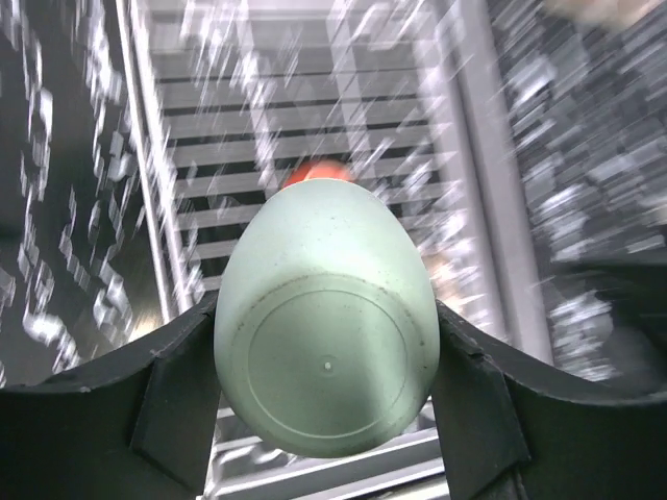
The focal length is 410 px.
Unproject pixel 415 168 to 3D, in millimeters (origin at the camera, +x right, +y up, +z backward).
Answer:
(83, 89, -422)

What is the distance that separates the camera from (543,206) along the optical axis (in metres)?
0.449

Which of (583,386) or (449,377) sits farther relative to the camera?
(449,377)

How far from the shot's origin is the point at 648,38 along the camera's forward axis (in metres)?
0.501

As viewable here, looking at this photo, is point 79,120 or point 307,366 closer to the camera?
point 307,366

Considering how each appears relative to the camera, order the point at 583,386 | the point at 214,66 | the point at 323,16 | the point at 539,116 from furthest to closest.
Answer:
the point at 539,116, the point at 323,16, the point at 214,66, the point at 583,386

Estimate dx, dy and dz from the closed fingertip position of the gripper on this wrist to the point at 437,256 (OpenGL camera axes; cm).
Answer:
(10.7, 1.6, -26.9)

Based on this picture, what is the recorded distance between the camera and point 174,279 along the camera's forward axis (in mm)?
362

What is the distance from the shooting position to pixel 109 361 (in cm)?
8.4

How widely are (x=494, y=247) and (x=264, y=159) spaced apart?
256mm

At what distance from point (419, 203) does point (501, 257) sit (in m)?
0.108

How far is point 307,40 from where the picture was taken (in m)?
0.409

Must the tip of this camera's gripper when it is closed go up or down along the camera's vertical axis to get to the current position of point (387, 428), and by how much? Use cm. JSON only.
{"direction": "down", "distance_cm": 2.5}

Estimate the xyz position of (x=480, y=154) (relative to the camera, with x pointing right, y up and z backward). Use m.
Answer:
(0.158, 0.108, -0.439)

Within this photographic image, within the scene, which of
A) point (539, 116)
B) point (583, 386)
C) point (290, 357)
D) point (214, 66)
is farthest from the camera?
point (539, 116)

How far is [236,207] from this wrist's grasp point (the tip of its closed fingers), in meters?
0.257

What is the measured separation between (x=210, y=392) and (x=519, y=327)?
0.391 metres

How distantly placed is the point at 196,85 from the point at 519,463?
0.402m

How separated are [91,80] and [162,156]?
0.122 meters

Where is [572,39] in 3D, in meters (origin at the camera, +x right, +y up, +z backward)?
(0.282, 0.255, -0.477)

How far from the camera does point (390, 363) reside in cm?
9.8

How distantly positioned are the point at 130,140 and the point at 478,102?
35.8 centimetres

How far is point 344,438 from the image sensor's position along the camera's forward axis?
0.330 feet

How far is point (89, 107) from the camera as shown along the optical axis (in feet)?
1.186

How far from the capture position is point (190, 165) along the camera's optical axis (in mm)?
375

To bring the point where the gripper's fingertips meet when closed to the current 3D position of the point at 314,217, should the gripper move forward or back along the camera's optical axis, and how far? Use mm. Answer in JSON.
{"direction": "back", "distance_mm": 40}
